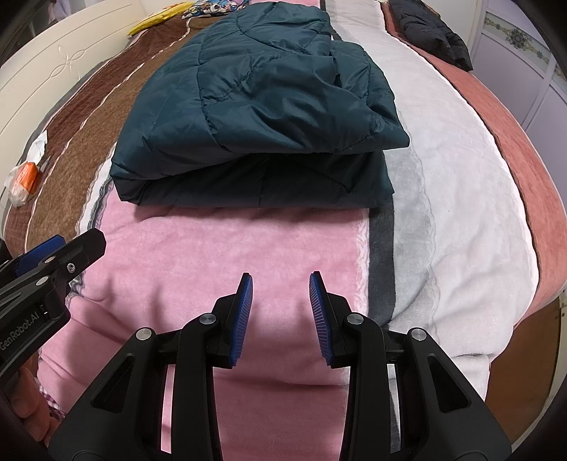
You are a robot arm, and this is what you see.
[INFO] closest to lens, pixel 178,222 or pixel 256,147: pixel 256,147
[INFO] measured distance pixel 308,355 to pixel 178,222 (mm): 190
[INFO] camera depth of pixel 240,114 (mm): 130
